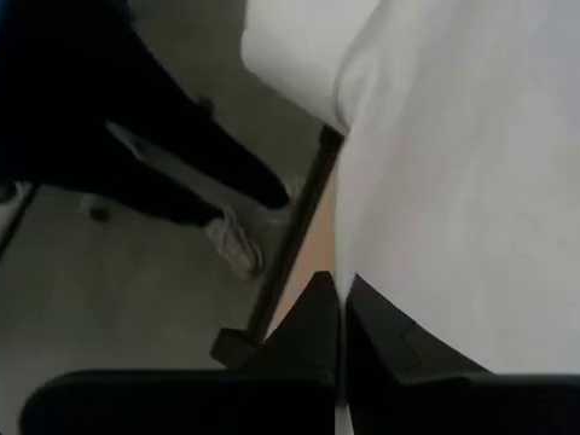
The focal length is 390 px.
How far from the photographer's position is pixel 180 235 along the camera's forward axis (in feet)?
4.781

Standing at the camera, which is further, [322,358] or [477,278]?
[477,278]

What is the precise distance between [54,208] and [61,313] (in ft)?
1.684

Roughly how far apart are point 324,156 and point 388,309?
0.965 ft

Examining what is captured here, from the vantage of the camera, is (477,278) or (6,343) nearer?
(477,278)

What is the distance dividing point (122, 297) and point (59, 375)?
379 mm

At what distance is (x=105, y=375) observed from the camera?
3.5 centimetres

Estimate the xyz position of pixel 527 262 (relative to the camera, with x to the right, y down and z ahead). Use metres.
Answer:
(0.155, 0.030, 0.250)

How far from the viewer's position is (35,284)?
5.578 ft

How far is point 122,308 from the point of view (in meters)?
1.458

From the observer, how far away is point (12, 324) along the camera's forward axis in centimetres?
167.7

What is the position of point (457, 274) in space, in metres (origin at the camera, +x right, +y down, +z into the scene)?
(0.110, 0.038, 0.253)

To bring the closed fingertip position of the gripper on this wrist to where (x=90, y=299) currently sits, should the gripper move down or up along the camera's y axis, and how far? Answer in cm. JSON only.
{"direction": "down", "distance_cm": 30.1}

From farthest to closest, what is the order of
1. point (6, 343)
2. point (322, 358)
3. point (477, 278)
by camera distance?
point (6, 343), point (477, 278), point (322, 358)

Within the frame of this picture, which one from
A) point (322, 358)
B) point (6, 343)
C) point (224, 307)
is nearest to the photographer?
point (322, 358)

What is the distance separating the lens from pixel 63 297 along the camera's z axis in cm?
160.4

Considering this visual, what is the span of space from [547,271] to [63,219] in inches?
75.73

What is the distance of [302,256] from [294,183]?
3.258 feet

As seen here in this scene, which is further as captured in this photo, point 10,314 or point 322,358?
point 10,314

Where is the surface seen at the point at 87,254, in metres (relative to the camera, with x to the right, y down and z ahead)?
(-0.837, 0.153, 1.628)

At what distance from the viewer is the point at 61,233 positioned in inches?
68.33

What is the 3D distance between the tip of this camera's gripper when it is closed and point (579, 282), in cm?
21.8

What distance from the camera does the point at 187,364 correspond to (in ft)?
4.147

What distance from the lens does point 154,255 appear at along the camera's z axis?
1479 mm

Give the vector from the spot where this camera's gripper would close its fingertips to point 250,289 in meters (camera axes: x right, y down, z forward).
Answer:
(-0.139, 0.213, 1.157)

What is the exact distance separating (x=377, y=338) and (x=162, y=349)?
1.401m

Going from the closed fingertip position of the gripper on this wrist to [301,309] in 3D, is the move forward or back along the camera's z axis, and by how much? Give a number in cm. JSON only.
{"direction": "back", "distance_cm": 2.9}
